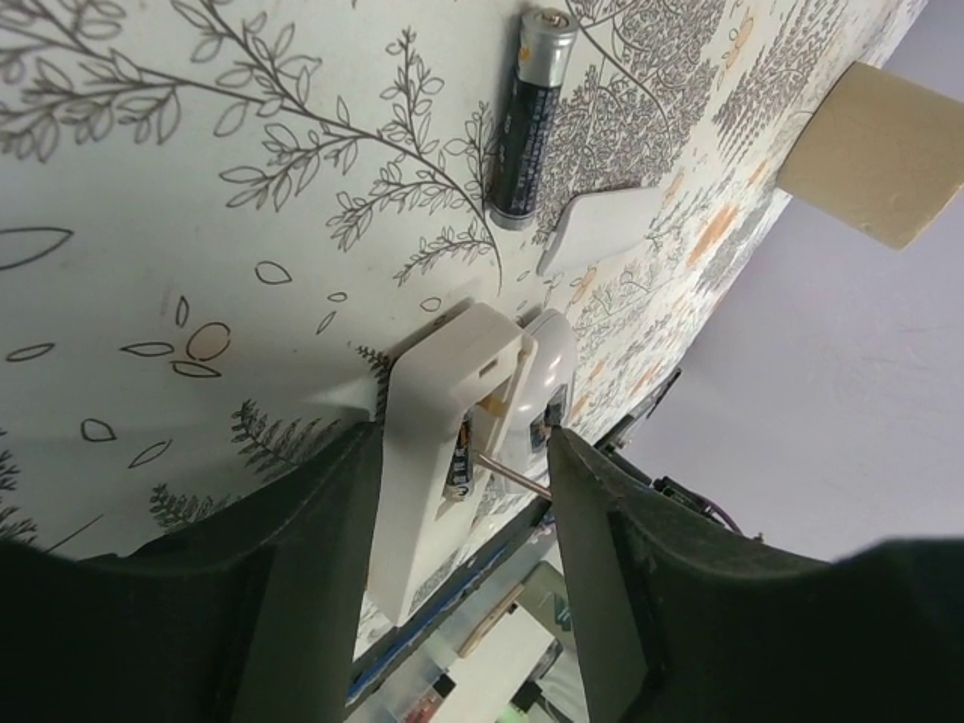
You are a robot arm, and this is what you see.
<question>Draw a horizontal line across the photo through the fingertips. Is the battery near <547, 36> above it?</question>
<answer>Yes.</answer>
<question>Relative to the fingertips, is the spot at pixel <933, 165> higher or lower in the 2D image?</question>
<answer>Higher.</answer>
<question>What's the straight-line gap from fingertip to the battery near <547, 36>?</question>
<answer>3.6 inches.</answer>
